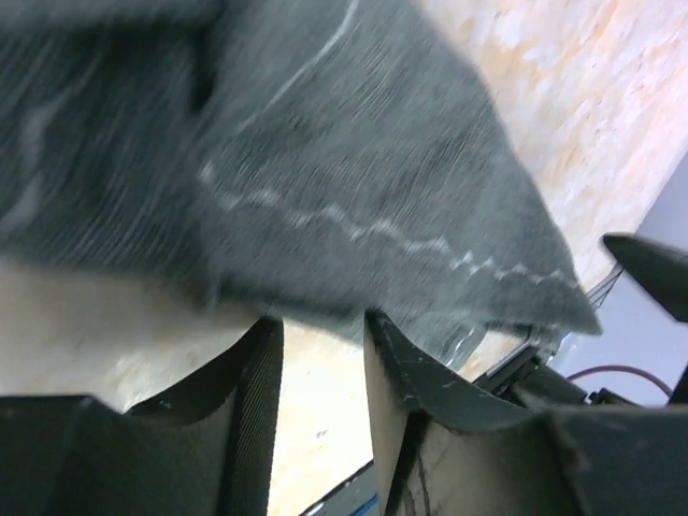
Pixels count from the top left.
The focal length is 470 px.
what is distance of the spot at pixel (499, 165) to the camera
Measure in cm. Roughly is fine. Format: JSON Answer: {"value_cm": 17}
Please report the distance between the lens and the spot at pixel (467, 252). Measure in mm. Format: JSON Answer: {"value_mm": 170}
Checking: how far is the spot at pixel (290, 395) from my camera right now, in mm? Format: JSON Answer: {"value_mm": 186}
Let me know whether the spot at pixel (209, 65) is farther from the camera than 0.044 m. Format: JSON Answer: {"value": true}
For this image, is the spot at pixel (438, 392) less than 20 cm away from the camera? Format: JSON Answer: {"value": true}
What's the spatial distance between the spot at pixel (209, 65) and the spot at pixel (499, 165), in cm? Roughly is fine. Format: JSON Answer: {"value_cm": 11}
